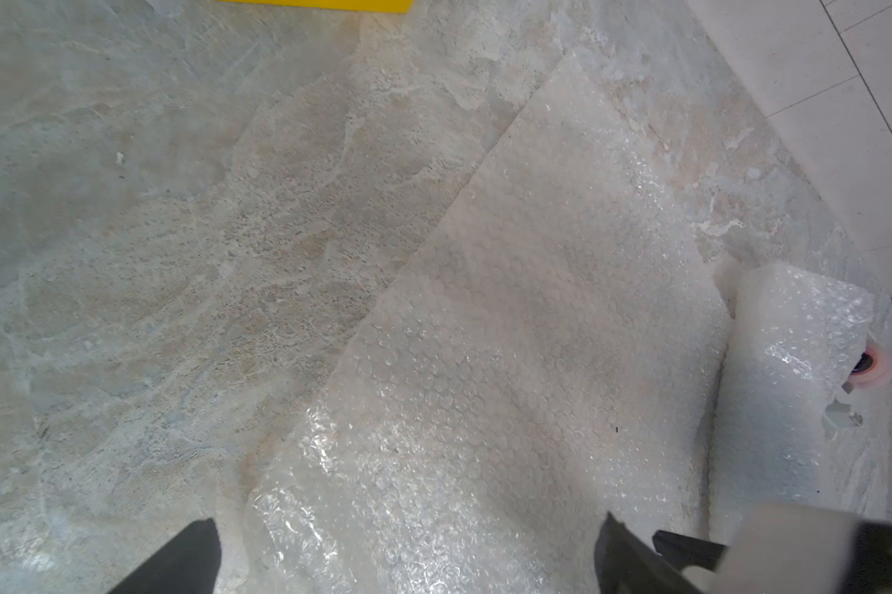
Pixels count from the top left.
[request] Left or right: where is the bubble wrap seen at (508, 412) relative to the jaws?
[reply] right
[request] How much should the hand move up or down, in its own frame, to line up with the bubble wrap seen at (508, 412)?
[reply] down 3.4 inches
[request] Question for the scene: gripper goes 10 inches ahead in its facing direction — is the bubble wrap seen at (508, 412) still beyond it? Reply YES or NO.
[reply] NO
